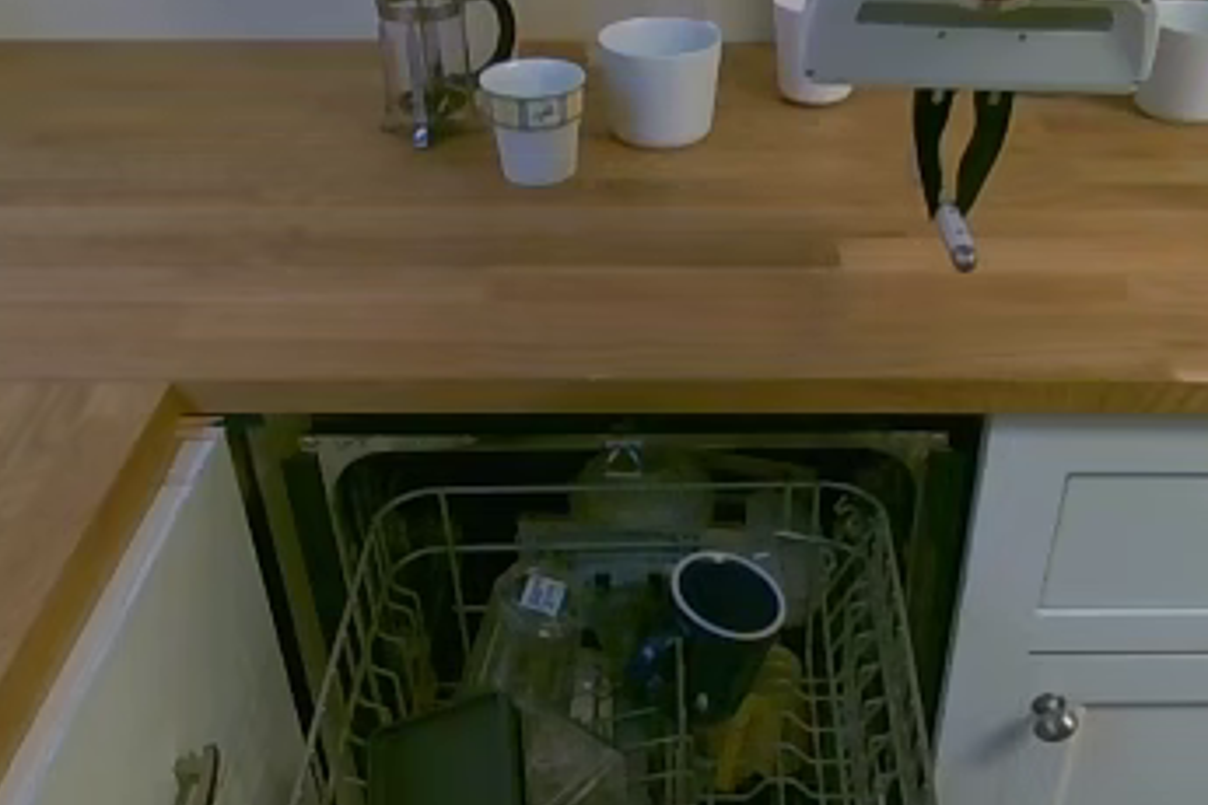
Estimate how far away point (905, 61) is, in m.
0.784
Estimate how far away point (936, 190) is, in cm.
85.8
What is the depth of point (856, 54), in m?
0.782
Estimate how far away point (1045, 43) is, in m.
0.772
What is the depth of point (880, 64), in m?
0.786
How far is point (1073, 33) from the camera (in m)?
0.766
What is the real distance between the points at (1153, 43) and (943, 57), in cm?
11.4
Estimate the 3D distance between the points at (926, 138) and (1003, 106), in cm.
4.8
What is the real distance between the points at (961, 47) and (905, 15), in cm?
3.7
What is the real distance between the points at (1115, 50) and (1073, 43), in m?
0.024
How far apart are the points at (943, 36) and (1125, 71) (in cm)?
10.7
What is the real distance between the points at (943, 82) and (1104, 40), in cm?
9.0
